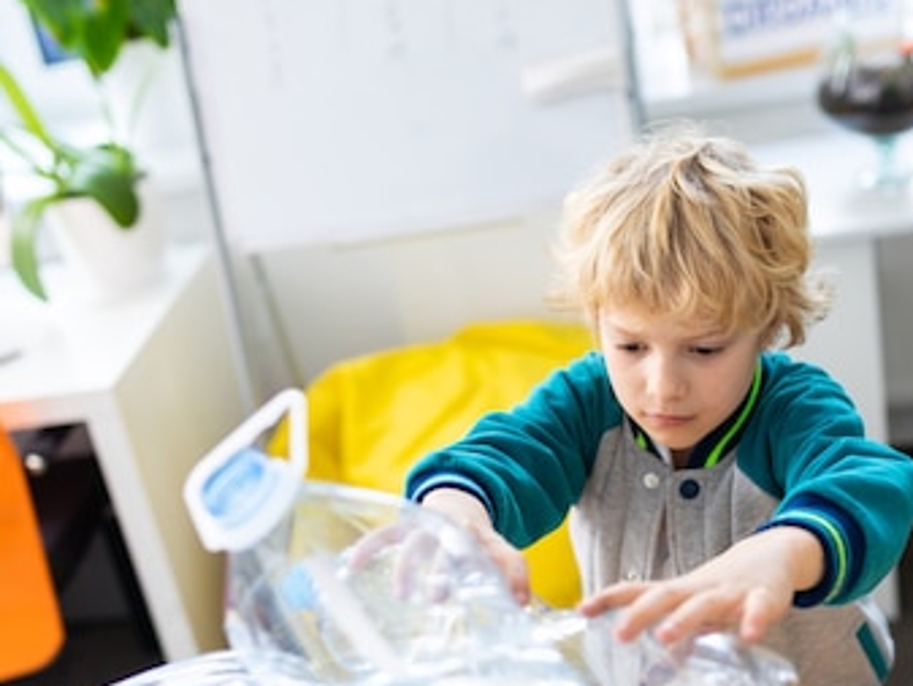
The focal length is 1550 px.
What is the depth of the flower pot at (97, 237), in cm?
227.1
